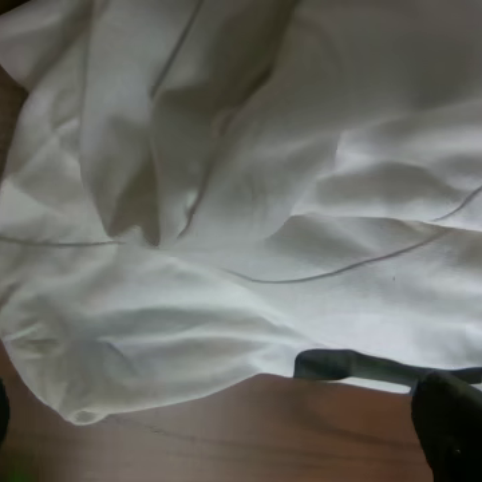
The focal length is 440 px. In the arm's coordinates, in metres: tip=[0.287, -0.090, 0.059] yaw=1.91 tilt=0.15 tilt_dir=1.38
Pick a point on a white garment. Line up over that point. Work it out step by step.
White garment: at (313, 173)
Where the gripper would land: (193, 299)
Offset right in the picture ~ 0.022 m
Offset up in the picture ~ 0.046 m
Picture right, in the arm's axes = (cos(yaw), sin(yaw)) = (cos(1.91), sin(1.91)) = (-0.333, 0.943)
Picture up, in the arm's axes = (-sin(yaw), cos(yaw)) = (-0.943, -0.333)
Move = offset right * picture right + offset up * picture up = 0.022 * (-0.333, 0.943) + 0.046 * (-0.943, -0.333) = (-0.051, 0.005) m
New position = tip + move = (0.287, -0.090) + (-0.051, 0.005) = (0.236, -0.085) m
Length of the move = sqrt((-0.051)**2 + 0.005**2) = 0.051 m
Lined up already (within 0.02 m)? 0.051 >= 0.02, so no
